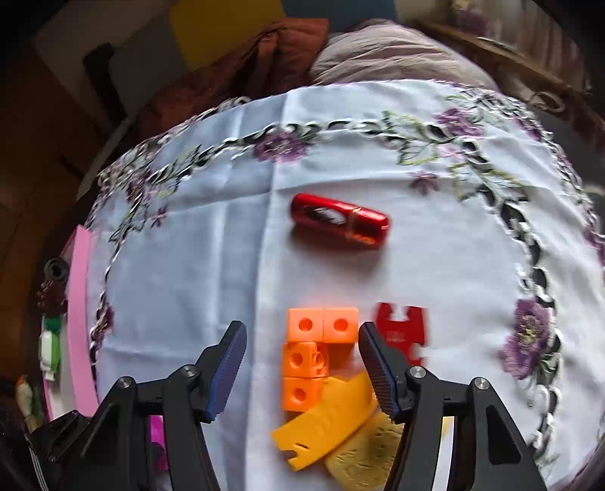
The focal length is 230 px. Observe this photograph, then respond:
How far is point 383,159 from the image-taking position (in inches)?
7.33

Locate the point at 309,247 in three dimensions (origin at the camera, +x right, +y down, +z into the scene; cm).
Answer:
(0.6, -1.2, 16.8)

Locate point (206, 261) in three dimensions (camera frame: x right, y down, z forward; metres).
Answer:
(-0.079, -0.002, 0.183)

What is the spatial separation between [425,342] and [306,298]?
0.08 m

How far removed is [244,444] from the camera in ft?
0.39

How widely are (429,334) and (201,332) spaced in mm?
159

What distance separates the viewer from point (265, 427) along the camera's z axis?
0.12 meters

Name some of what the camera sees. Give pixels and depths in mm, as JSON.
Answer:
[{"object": "red cylinder", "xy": [340, 220], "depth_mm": 150}]

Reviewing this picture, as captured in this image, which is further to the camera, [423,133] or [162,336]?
[423,133]

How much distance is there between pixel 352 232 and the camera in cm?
14.8

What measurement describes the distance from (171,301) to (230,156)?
16.6cm

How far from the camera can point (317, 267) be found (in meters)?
0.16

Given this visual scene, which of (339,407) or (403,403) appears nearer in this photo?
(403,403)

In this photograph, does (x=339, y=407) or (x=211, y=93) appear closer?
(x=339, y=407)

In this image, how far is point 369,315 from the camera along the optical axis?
5.52 inches

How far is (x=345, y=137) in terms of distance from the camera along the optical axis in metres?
0.21

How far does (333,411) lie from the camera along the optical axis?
0.10 metres

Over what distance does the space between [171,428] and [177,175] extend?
281 millimetres
